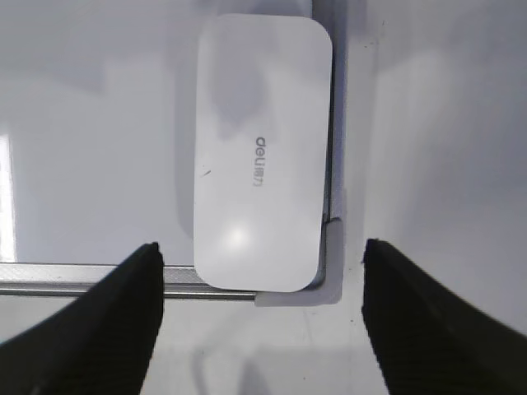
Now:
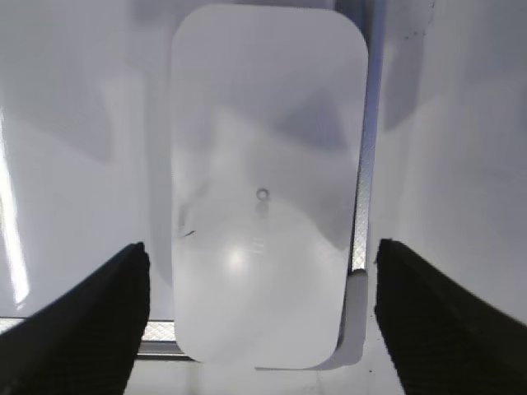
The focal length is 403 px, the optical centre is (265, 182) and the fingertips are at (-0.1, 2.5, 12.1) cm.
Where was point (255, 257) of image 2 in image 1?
[255, 191]
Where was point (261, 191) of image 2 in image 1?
[259, 139]
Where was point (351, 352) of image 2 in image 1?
[332, 290]
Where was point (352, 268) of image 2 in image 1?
[330, 216]
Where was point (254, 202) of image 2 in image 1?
[254, 147]
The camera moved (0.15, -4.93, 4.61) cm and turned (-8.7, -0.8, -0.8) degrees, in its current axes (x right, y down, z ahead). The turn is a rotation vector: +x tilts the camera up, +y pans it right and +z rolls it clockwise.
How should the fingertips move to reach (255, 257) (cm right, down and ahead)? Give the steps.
Same point in image 1: (255, 191)
Lens distortion: small
With the camera's turn undone = (255, 191) rotated by (8.7, 0.8, 0.8) degrees = (261, 129)
Disparity in y = 129 - 257 = -128 px
Pixels from centre = 129 - 182 = -53 px
Depth = (focal length * move down - pixels from centre * move ahead) / disparity = (403 * (-4.93) - (-53) * 4.61) / (-128) = (-1986.79 - (-244.33)) / (-128) = -1742.46 / (-128) = 13.6 cm
Right of the camera = (x - centre x) * depth / focal length = (255 - 265) * 13.6 / 403 = -0.3 cm
Down from the camera = (y - centre y) * depth / focal length = (257 - 182) * 13.6 / 403 = 2.5 cm
From the fingertips = (right, down, depth) - fingertips = (-0.3, 2.5, 13.6) - (-0.1, 2.5, 12.1) = (-0.2, 0.0, 1.5) cm
If I closed now, would that point be between the fingertips? maybe
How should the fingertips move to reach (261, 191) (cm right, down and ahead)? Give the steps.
Same point in image 1: (259, 139)
Lens distortion: small
With the camera's turn undone = (259, 139) rotated by (8.7, 0.8, 0.8) degrees = (266, 76)
Disparity in y = 76 - 191 = -115 px
Pixels from centre = 76 - 182 = -106 px
Depth = (focal length * move down - pixels from centre * move ahead) / disparity = (403 * (-4.93) - (-106) * 4.61) / (-115) = (-1986.79 - (-488.66)) / (-115) = -1498.13 / (-115) = 13.0 cm
Right of the camera = (x - centre x) * depth / focal length = (261 - 265) * 13.0 / 403 = -0.1 cm
Down from the camera = (y - centre y) * depth / focal length = (191 - 182) * 13.0 / 403 = 0.3 cm
From the fingertips = (right, down, depth) - fingertips = (-0.1, 0.3, 13.0) - (-0.1, 2.5, 12.1) = (0.0, -2.2, 0.9) cm
If I closed now, would that point be between the fingertips? no
